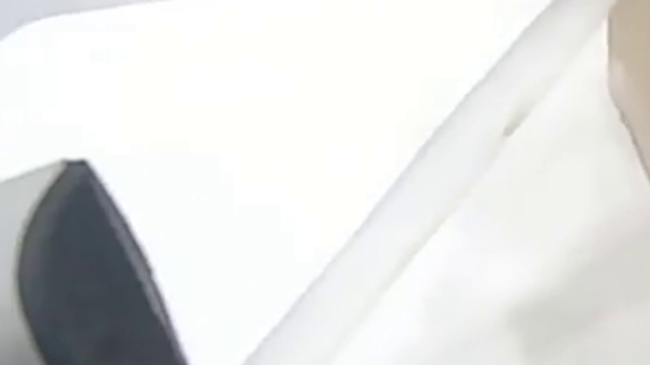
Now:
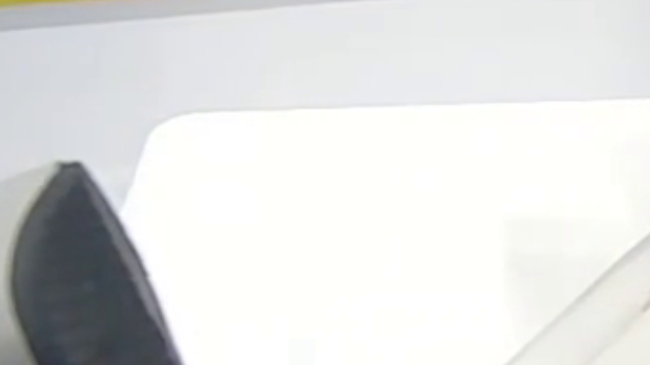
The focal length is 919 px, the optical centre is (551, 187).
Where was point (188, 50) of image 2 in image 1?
out of view
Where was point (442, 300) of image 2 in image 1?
[331, 184]
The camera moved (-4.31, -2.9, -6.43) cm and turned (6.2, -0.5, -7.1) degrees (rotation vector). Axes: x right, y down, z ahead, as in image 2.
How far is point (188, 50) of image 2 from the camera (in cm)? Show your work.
In image 1: out of view, so can't triangulate
Depth by eye: about 200.0 cm
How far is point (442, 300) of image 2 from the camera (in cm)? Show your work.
In image 1: (331, 184)
Lens distortion: small
With the camera's turn undone = (331, 184) rotated by (-6.2, 0.5, 7.1) degrees = (335, 257)
Parallax in x = 335 - 442 = -107 px
Pixels from centre = 335 - 551 = -216 px
Depth = (focal length * move right - pixels from centre * move ahead) / parallax = (919 * (-4.31) - (-216) * (-6.43)) / (-107) = (-3960.89 - 1388.88) / (-107) = -5349.77 / (-107) = 50.0 cm
